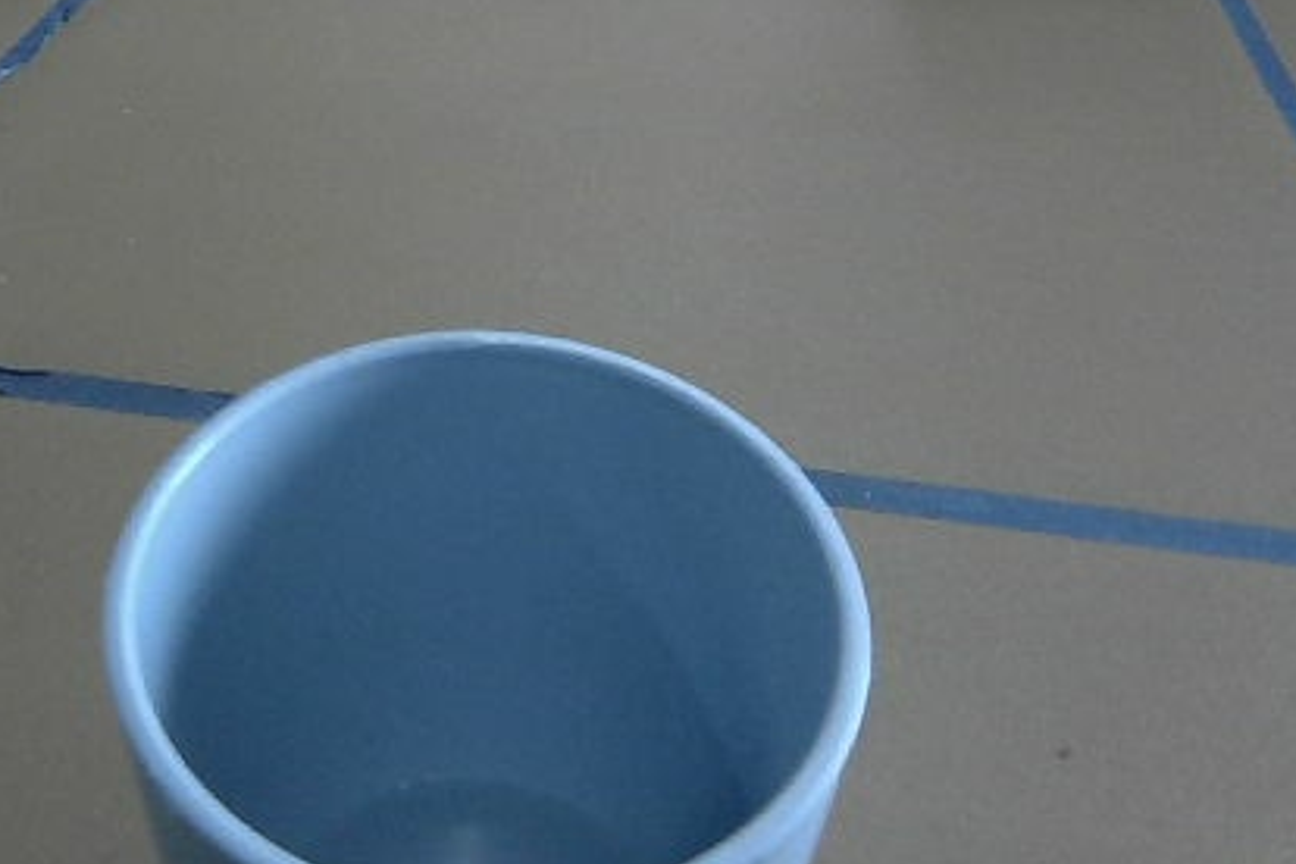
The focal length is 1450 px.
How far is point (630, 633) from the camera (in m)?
0.186
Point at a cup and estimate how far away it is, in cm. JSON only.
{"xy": [493, 637], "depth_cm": 19.6}
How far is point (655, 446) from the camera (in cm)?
17.7
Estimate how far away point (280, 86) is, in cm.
44.8
